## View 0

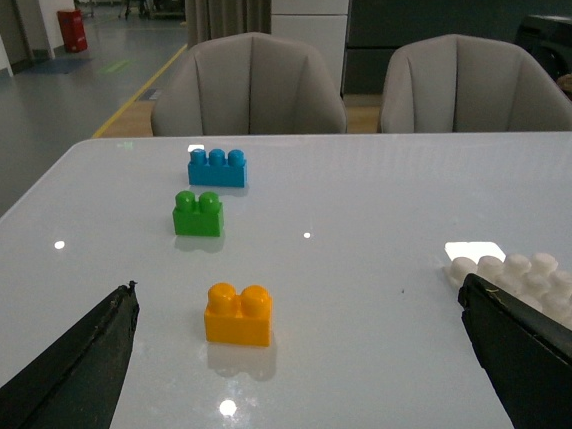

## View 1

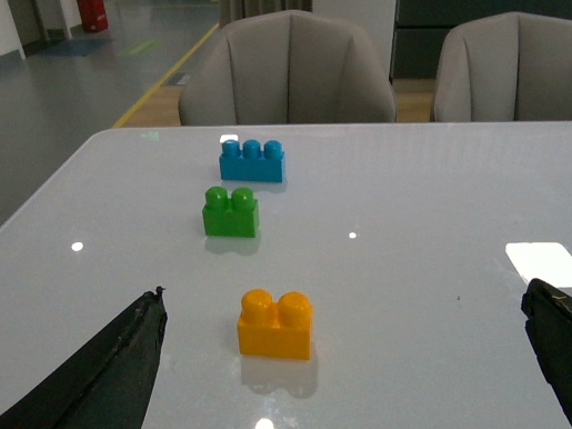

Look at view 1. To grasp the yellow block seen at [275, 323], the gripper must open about 63 millimetres.
